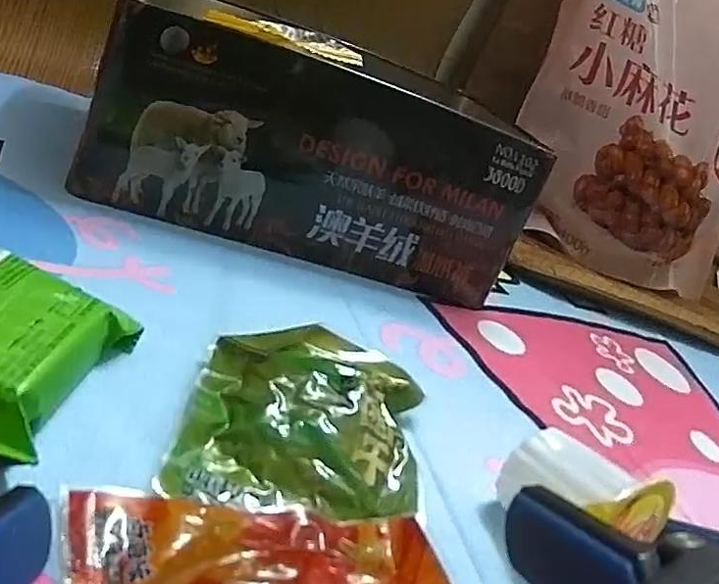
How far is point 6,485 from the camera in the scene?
0.15 m

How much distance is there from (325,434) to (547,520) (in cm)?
8.5

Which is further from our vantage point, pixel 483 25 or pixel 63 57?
pixel 483 25

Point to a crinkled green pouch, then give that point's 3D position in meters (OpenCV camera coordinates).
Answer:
(298, 424), at (-0.016, 0.036, 0.196)

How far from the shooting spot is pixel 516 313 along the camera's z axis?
0.37 m

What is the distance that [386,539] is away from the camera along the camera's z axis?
181 mm

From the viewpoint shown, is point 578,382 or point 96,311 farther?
point 578,382

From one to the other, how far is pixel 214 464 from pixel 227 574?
1.52 inches

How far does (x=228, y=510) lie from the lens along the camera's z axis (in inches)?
6.59

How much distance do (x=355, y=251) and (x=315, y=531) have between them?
0.543ft

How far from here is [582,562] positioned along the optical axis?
111mm

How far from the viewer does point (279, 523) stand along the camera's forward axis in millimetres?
170

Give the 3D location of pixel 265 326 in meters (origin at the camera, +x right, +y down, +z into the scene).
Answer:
(-0.033, 0.012, 0.252)

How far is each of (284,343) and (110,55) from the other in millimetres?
132

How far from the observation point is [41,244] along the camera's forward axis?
0.23 metres

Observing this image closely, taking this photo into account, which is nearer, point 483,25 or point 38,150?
point 38,150

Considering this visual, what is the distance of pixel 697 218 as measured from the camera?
0.49m

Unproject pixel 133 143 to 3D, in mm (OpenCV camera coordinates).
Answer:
(-87, -59, 273)
